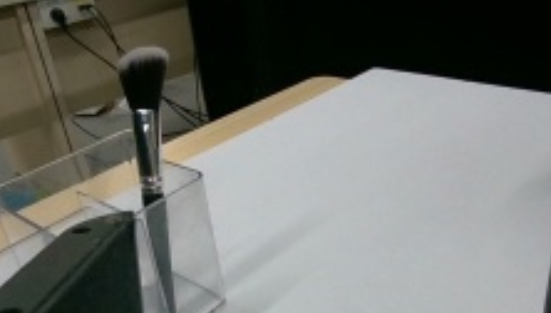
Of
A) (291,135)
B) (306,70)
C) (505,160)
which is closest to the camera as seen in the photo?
(505,160)

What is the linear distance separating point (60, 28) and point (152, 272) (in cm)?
153.7

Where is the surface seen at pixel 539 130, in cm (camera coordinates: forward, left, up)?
(48.9, -24.5, 2.4)

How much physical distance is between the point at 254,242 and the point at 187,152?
23.4cm

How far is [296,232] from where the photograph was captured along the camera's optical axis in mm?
386

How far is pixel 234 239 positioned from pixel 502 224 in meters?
0.190

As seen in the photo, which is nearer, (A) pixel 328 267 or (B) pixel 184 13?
(A) pixel 328 267

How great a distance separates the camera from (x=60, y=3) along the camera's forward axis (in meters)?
1.604

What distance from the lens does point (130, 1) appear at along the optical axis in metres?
1.774

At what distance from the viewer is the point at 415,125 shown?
533 millimetres

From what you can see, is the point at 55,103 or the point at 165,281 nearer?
the point at 165,281

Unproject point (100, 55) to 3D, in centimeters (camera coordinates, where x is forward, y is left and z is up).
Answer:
(175.0, 54.5, 31.1)

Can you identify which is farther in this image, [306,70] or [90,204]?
[306,70]

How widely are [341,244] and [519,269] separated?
11.5 cm

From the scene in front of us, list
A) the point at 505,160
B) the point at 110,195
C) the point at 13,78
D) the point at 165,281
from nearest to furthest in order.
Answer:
the point at 165,281 < the point at 110,195 < the point at 505,160 < the point at 13,78

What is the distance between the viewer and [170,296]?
0.283 meters

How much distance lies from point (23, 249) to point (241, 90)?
1.412 m

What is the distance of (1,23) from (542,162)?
4.913 feet

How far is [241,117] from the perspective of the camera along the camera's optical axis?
657 mm

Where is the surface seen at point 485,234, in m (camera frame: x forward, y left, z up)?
(0.358, -0.143, -0.053)

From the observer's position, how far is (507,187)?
409mm

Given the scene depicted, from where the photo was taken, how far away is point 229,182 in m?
0.469

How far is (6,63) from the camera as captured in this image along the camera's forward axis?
156.4cm
